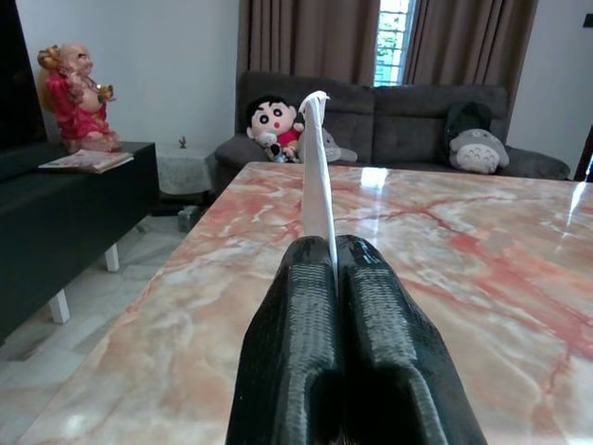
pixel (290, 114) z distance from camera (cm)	211.1
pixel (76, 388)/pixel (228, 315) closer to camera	pixel (76, 388)
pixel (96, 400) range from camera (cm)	23.9
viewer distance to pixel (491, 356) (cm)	29.5
